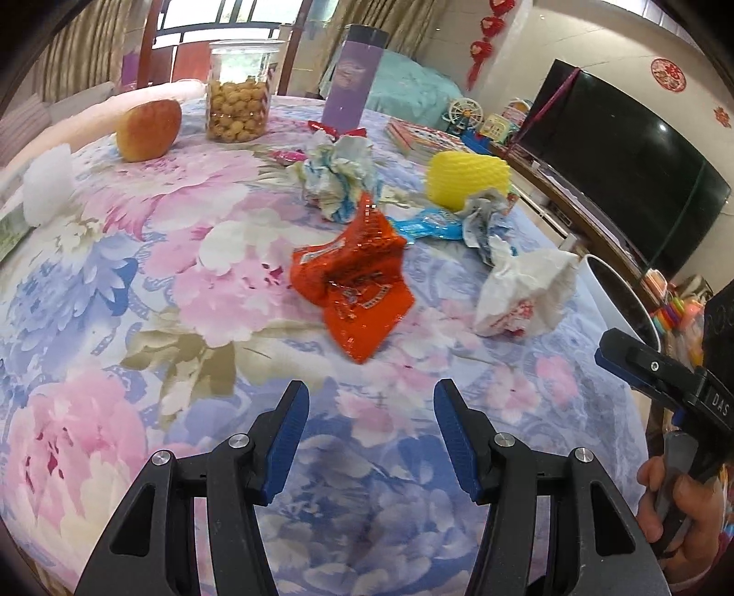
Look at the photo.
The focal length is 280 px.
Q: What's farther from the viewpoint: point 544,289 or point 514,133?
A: Point 514,133
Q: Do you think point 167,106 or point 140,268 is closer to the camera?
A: Point 140,268
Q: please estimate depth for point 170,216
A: 21.3 centimeters
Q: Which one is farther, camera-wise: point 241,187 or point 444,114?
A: Point 444,114
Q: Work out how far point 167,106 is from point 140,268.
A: 25.8 centimeters
